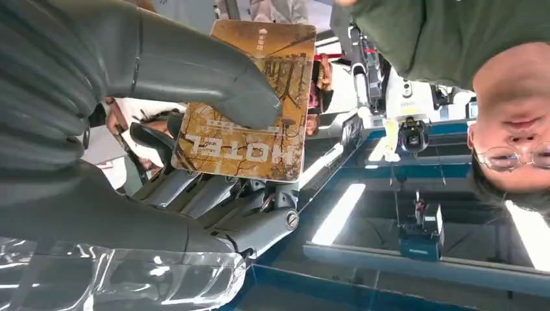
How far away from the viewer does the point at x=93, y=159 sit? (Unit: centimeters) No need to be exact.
I'd estimate 140 centimeters.
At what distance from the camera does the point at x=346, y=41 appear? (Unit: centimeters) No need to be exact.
Close to 370 centimeters.
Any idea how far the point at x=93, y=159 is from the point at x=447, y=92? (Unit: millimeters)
My estimate is 2071 millimeters.
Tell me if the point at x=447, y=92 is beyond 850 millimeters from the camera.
Yes.
